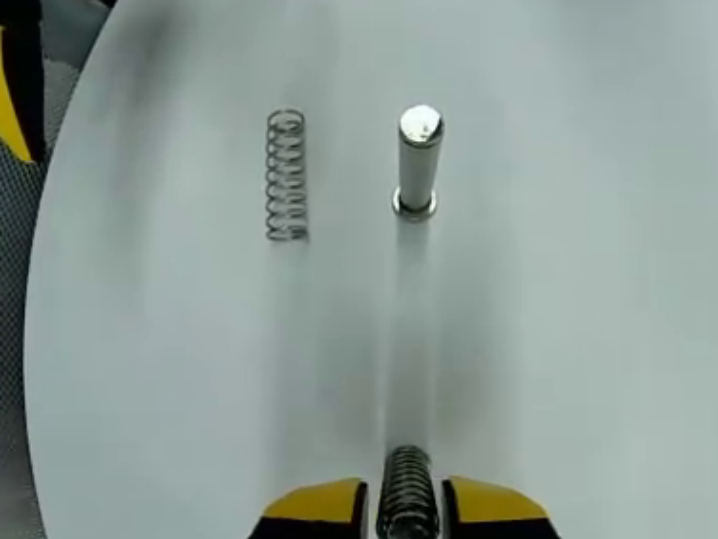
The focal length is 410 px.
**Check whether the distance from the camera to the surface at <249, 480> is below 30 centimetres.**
yes

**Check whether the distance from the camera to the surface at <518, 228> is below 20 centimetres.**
yes

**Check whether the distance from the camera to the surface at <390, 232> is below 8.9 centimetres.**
no

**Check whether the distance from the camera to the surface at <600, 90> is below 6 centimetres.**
no

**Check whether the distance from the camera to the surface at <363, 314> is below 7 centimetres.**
no

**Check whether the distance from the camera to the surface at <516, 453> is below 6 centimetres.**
no

